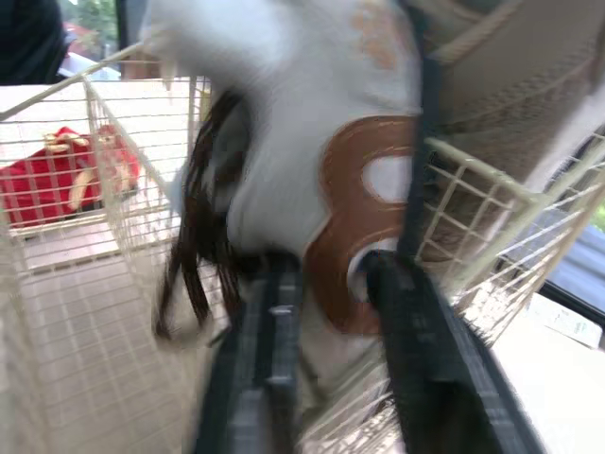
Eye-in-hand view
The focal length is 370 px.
front-most of pixel 381,84, pixel 458,168: pixel 381,84
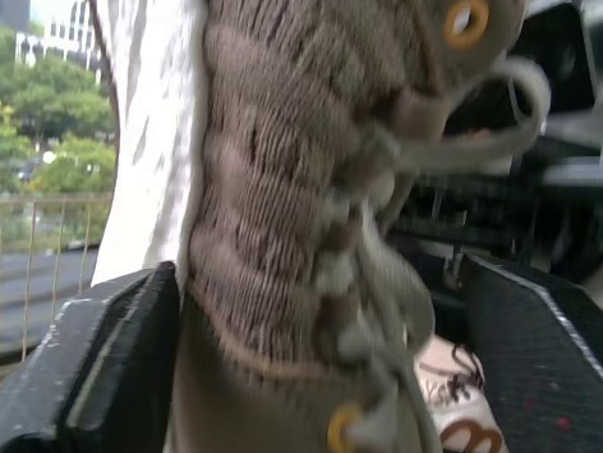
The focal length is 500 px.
front-most of pixel 474,430, pixel 360,389: pixel 360,389
